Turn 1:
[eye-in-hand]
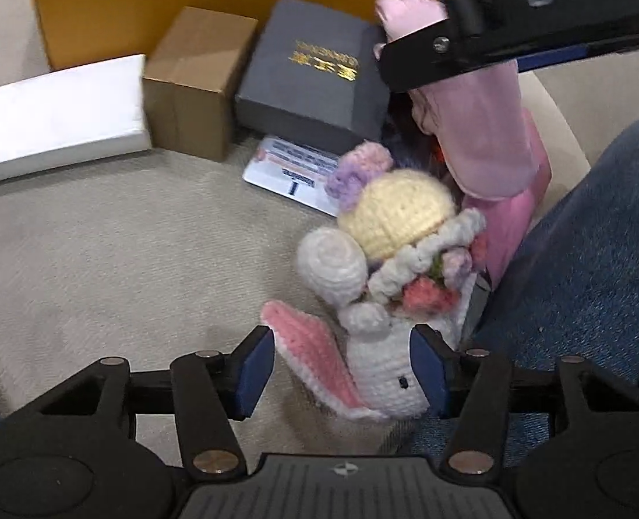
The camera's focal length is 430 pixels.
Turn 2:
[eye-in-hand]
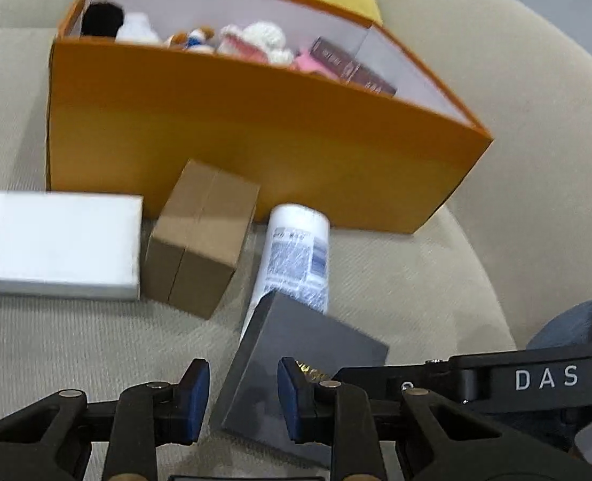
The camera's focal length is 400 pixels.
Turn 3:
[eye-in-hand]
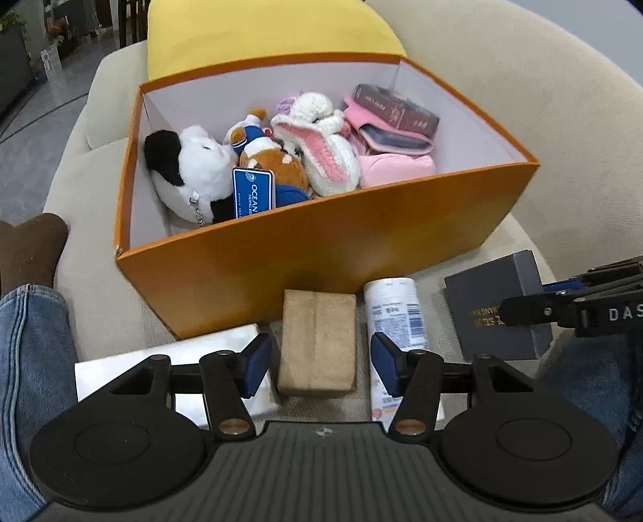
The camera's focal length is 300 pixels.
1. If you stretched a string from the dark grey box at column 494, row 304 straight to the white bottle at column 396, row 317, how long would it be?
about 74 millimetres
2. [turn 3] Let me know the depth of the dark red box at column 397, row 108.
about 260 millimetres
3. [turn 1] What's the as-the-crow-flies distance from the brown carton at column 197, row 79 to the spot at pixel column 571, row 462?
about 190 millimetres
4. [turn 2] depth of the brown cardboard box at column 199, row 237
about 175 millimetres
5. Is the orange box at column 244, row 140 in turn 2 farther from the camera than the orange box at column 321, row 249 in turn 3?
yes
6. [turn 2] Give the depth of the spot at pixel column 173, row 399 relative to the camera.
about 97 millimetres
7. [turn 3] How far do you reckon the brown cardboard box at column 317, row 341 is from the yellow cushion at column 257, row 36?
about 384 millimetres
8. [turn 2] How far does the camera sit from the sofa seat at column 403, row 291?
about 316 millimetres
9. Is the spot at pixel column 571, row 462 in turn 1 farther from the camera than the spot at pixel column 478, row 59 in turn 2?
no
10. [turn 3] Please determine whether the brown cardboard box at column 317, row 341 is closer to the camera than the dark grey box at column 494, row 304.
yes
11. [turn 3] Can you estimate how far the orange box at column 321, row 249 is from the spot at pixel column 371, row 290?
about 73 millimetres
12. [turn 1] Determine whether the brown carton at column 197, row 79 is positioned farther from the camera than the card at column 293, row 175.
no
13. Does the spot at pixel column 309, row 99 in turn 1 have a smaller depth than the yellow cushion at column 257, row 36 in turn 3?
yes
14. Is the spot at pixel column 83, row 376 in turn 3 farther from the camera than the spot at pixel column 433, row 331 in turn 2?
no
